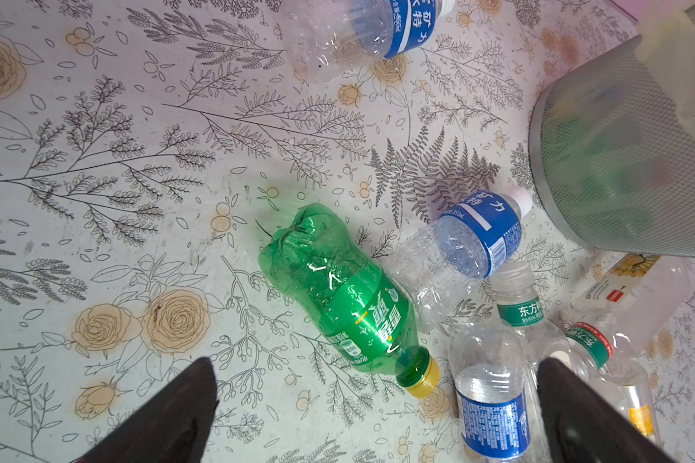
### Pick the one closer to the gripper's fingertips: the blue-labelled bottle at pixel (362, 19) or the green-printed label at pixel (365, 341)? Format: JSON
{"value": "green-printed label"}

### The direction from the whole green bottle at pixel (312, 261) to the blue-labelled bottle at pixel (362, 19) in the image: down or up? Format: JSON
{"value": "up"}

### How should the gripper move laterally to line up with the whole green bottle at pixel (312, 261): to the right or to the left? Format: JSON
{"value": "left"}

